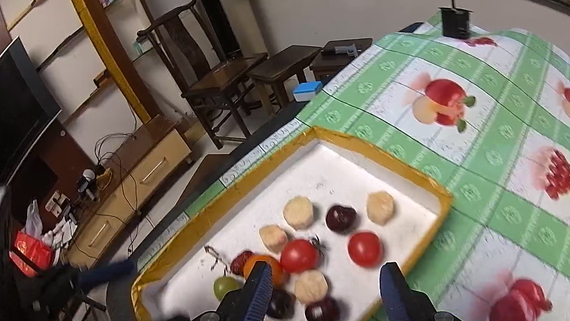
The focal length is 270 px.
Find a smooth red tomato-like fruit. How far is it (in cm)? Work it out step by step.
Pixel: (363, 244)
Opposite edges: (365, 231), (365, 267)
Size in pixels = 267 - 231 = 36 px
Actual size ~ 3.1 cm
Distance from the camera = focal length * actual size / size in pixels = 270 * 3.1 / 36 = 23.2 cm
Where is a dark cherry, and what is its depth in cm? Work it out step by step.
Pixel: (339, 218)
Opposite edges: (325, 216), (354, 221)
Size in pixels = sqrt((354 - 325)**2 + (221 - 216)**2) = 29 px
Actual size ~ 2.8 cm
Distance from the camera = focal length * actual size / size in pixels = 270 * 2.8 / 29 = 26.1 cm
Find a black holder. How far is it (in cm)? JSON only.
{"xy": [454, 18], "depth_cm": 36.0}
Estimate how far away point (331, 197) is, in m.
0.282
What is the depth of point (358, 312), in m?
0.208
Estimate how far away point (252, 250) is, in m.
0.264
